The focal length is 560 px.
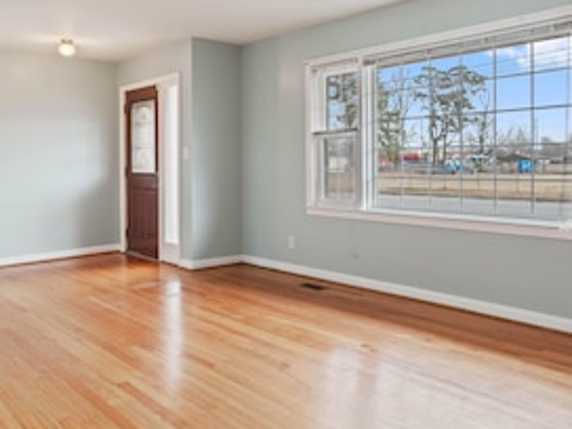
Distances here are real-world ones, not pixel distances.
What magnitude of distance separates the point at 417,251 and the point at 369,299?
591mm

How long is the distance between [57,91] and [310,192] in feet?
12.0

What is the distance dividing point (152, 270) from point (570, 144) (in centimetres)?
452

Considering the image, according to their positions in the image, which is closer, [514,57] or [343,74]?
[514,57]

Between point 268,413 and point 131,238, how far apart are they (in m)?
5.18

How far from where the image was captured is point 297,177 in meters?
5.92

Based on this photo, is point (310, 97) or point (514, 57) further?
point (310, 97)

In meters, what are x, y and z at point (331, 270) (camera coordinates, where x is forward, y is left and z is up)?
(5.62, -0.47, -0.54)

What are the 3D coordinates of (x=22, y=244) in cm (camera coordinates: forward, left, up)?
(702, 316, -34)

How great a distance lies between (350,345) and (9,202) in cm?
501

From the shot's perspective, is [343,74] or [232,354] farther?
[343,74]

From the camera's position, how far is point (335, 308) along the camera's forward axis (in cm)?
460

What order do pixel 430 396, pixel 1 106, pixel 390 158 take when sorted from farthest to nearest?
pixel 1 106
pixel 390 158
pixel 430 396

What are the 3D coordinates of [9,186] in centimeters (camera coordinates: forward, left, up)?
(687, 327, 37)

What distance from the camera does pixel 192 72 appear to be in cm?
617

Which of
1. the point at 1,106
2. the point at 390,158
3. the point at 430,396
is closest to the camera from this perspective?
the point at 430,396

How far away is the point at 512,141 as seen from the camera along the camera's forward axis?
4.05 metres

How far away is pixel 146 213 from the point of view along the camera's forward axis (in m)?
7.18

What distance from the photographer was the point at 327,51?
5446mm

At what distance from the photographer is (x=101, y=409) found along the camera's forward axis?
2852mm

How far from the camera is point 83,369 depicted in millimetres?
3400

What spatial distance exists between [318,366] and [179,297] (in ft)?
6.91

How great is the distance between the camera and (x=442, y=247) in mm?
4539
